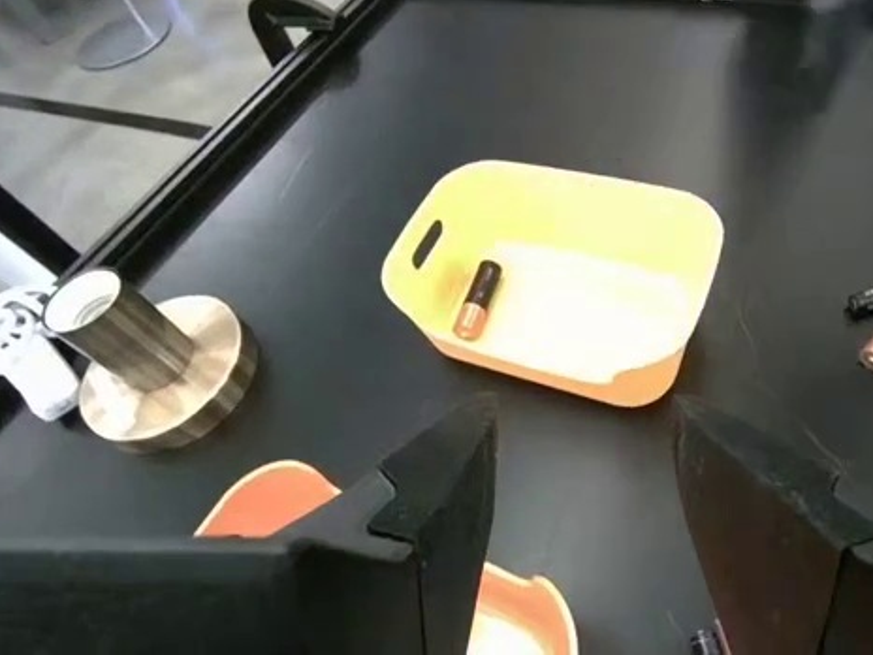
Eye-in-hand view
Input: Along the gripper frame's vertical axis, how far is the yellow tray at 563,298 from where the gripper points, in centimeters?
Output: It's 5.4 centimeters down.
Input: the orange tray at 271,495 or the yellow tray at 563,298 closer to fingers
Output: My pick is the orange tray.
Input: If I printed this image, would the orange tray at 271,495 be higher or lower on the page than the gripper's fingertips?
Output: In the image, the orange tray at 271,495 appears lower than the gripper's fingertips.
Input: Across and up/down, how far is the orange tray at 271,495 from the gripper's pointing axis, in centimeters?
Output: Shift 12.4 centimeters left and 10.7 centimeters down.
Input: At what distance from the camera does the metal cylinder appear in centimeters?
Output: The metal cylinder sits about 33.7 centimeters away.
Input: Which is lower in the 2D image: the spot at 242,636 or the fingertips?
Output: In the 2D image, the spot at 242,636 appears lower than the fingertips.
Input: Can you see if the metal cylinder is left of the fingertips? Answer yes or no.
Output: Yes
